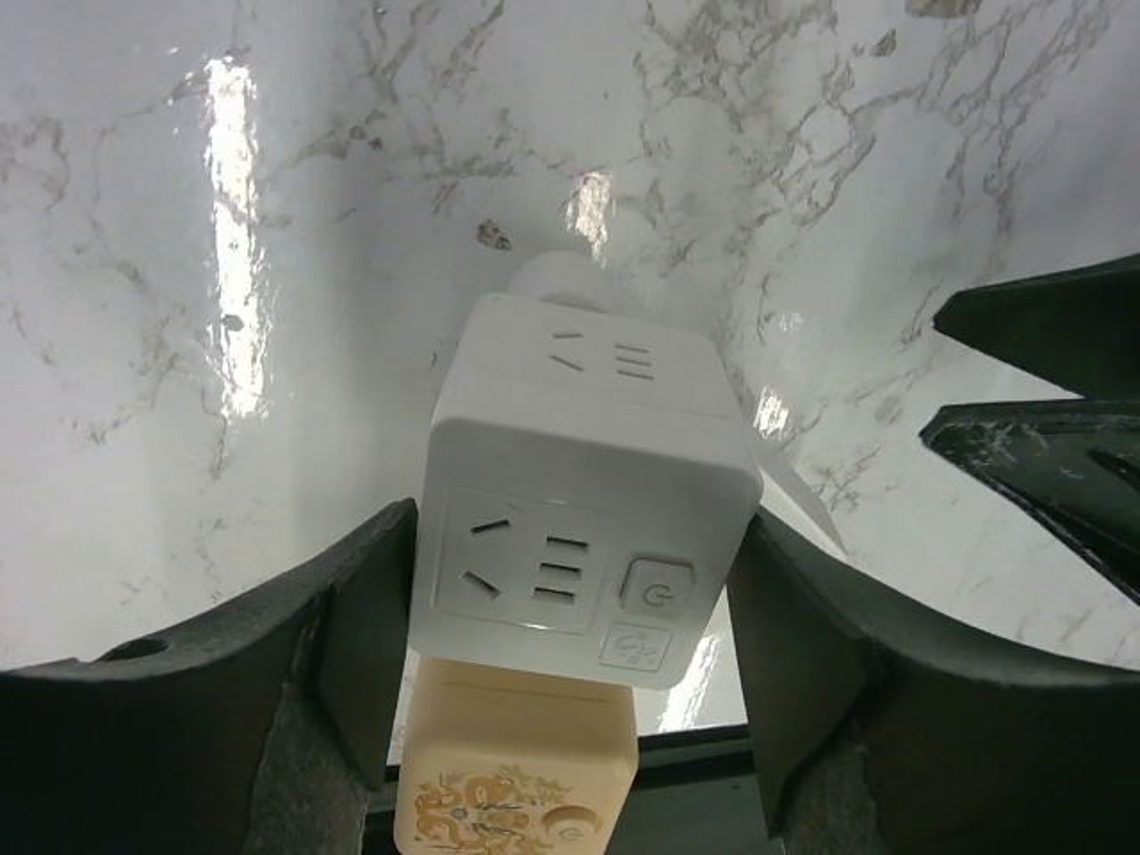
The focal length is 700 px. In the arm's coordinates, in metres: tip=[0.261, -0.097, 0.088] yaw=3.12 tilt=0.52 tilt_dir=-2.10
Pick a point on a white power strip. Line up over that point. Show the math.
White power strip: pixel (592, 481)
Spot straight below the gripper: (572, 517)
Offset right in the picture ≈ -0.002 m
Offset up in the picture ≈ 0.022 m
Picture right, in the arm's axes = (cos(yaw), sin(yaw)) = (cos(3.12), sin(3.12)) = (-1.000, 0.022)
Picture up, in the arm's axes = (-sin(yaw), cos(yaw)) = (-0.022, -1.000)
Move = offset right × picture right + offset up × picture up = -0.002 × (-1.000, 0.022) + 0.022 × (-0.022, -1.000) = (0.002, -0.022) m
New position = tip + move = (0.261, -0.097) + (0.002, -0.022) = (0.263, -0.119) m
Distance to move = √(0.002² + (-0.022)²) = 0.022 m
Lined up to begin with (within 0.02 m)? 0.022 ≥ 0.02, so no
